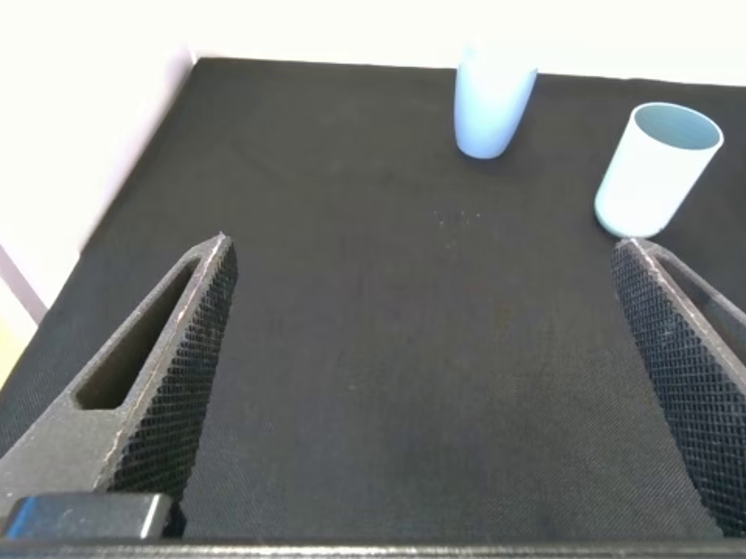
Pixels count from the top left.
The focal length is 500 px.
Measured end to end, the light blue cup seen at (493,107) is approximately 0.11 metres.
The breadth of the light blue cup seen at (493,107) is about 0.07 metres.
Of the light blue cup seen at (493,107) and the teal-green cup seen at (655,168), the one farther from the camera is the light blue cup.
